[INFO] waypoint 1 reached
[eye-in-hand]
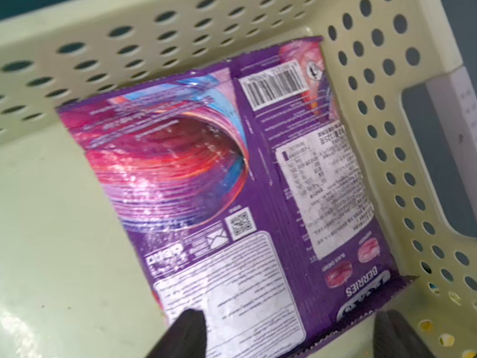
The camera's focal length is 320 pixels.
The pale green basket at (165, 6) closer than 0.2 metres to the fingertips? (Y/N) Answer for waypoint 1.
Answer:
Y.
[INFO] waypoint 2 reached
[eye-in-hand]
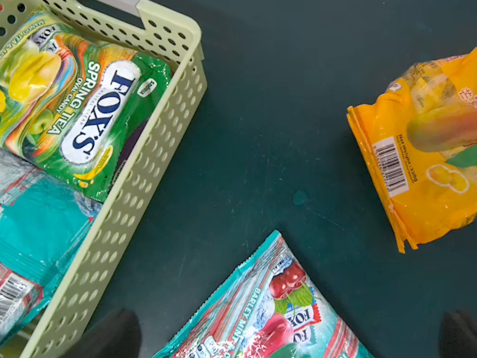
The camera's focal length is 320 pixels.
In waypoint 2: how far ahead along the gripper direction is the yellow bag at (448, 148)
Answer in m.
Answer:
0.204
